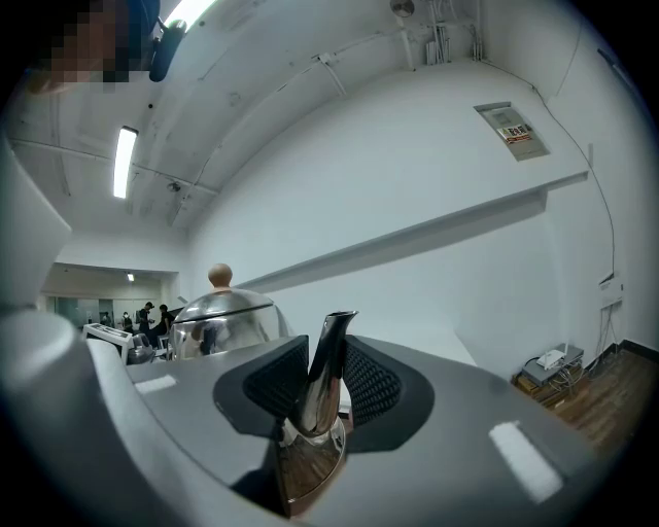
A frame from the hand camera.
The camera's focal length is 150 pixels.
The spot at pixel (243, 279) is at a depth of 1.514 m.
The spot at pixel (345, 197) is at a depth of 1.053 m.
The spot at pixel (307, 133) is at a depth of 1.315 m.
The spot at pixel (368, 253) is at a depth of 1.102 m.
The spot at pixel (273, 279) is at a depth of 1.511 m.
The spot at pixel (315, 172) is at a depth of 1.203 m.
